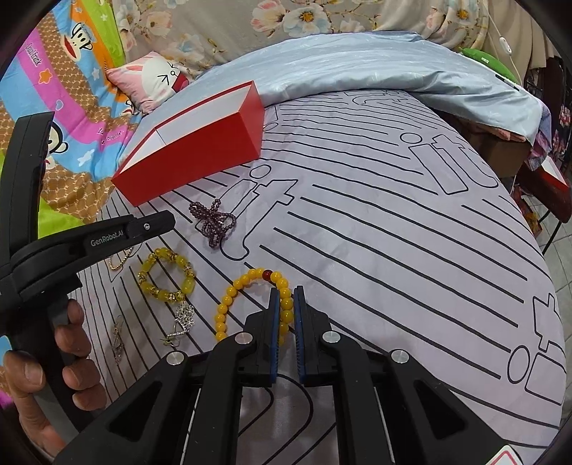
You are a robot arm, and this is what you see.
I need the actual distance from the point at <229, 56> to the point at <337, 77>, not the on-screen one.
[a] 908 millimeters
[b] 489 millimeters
a
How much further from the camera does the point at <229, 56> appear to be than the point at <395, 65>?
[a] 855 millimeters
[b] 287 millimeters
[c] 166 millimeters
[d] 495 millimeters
d
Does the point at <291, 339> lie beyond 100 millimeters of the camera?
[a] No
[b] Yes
b
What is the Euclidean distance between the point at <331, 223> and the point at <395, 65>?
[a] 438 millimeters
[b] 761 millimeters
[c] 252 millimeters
a
